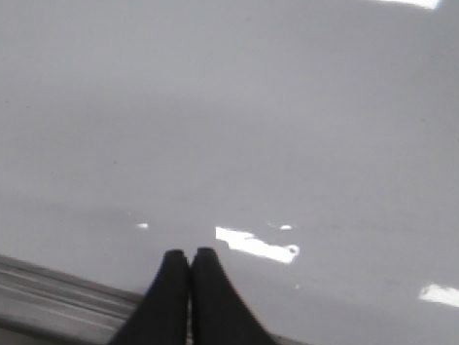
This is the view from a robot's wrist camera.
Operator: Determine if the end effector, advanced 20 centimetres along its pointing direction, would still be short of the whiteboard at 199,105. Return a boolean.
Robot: False
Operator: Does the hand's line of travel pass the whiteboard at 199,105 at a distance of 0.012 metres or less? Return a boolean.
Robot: False
